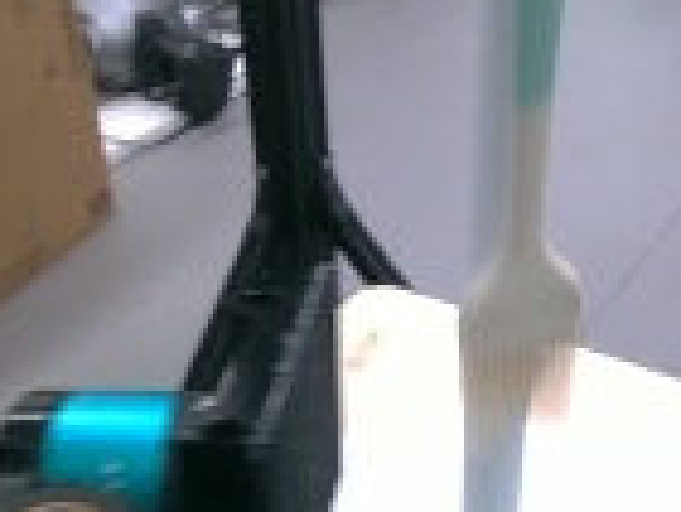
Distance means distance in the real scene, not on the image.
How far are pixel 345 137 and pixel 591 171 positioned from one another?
0.571m

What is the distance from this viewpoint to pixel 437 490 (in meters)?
0.558

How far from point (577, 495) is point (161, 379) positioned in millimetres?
1204

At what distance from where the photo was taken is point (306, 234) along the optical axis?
58.44 inches

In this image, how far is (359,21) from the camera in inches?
119.64

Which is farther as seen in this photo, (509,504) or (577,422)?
(577,422)

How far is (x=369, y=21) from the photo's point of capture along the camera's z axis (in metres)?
3.036

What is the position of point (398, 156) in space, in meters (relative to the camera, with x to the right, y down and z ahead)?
(0.133, -0.216, 2.316)

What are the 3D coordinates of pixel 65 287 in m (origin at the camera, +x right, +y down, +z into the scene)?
(-0.484, 0.058, 1.917)

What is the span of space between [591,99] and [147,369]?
1343 millimetres

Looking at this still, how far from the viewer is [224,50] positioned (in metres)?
2.423

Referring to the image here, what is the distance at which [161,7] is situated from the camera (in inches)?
99.38

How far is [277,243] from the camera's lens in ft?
4.813

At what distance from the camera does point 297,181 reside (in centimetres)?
143.2

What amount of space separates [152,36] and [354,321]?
1.880 meters
